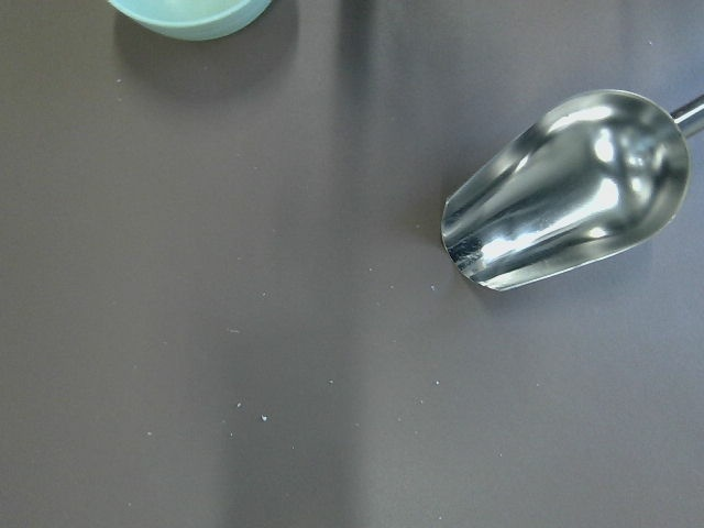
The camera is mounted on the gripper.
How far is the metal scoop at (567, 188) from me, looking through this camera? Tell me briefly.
About 31.8 cm.
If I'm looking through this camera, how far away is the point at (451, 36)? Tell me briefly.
Maybe 35.6 cm.
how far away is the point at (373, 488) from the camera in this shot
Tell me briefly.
About 33.7 cm from the camera.
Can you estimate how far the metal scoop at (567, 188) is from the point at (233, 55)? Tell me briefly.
About 24.6 cm, straight-line.
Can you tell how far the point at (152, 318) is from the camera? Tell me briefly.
Close to 35.3 cm.
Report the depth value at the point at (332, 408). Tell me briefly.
34.2 cm.
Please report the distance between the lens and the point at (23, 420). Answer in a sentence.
The depth is 35.3 cm.
